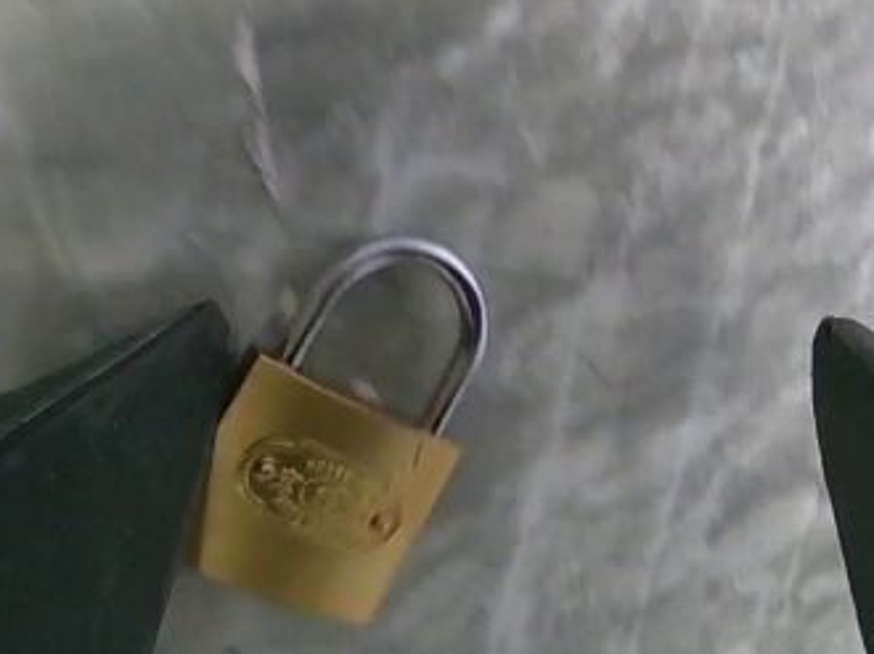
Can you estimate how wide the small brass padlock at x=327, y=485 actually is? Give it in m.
0.034
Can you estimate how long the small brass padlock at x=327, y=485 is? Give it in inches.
2.3
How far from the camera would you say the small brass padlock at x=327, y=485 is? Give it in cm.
15.1
